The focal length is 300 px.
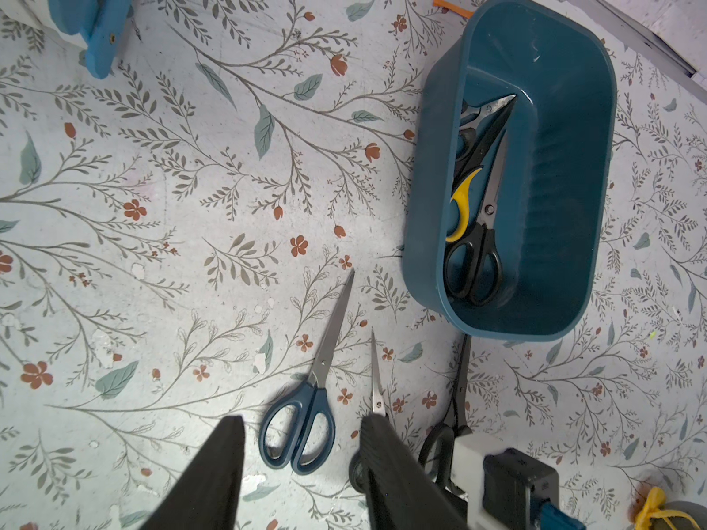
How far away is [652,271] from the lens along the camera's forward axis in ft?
1.330

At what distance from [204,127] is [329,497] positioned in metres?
0.303

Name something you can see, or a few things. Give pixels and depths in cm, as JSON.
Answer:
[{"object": "teal storage box", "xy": [568, 183], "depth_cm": 30.9}]

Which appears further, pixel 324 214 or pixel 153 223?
pixel 324 214

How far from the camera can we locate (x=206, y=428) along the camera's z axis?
21.7 cm

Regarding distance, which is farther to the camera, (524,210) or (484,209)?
(524,210)

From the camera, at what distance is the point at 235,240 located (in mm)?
218

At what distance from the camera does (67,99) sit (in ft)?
0.563

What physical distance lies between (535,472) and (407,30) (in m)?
0.315

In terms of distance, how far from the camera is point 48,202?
17.0cm

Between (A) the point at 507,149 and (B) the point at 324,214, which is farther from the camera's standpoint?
(A) the point at 507,149

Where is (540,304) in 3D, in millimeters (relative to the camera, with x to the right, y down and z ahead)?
(170, 35, 303)

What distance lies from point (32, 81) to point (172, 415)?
233 mm

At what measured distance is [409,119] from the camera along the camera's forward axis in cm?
26.9

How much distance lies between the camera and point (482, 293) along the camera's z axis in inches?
12.07

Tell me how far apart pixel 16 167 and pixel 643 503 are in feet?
2.343

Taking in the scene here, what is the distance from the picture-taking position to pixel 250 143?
218 millimetres

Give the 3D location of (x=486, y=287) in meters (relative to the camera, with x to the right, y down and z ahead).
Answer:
(0.126, 0.021, 0.308)
